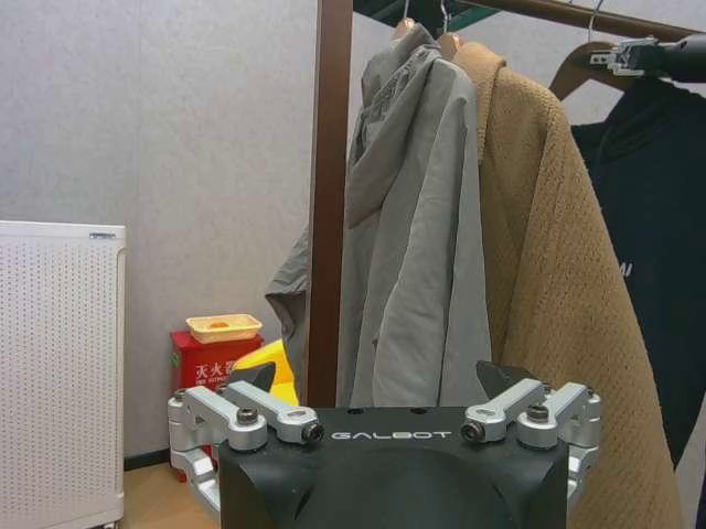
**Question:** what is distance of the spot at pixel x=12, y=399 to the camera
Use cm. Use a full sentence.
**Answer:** The spot at pixel x=12, y=399 sits 129.8 cm from the camera.

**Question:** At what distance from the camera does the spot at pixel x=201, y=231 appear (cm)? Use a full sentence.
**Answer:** The estimated depth of the spot at pixel x=201, y=231 from the camera is 187.5 cm.

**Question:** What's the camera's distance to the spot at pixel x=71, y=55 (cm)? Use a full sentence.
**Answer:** From where the picture was taken, the spot at pixel x=71, y=55 is about 153.2 cm away.

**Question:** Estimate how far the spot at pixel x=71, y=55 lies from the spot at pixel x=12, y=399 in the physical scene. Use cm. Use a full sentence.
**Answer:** The spot at pixel x=71, y=55 lies at a distance from the spot at pixel x=12, y=399 of about 118.0 cm.

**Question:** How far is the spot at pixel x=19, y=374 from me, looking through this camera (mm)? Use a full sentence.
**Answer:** The spot at pixel x=19, y=374 sits 1296 mm from the camera.

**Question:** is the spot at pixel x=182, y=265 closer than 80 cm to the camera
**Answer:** no

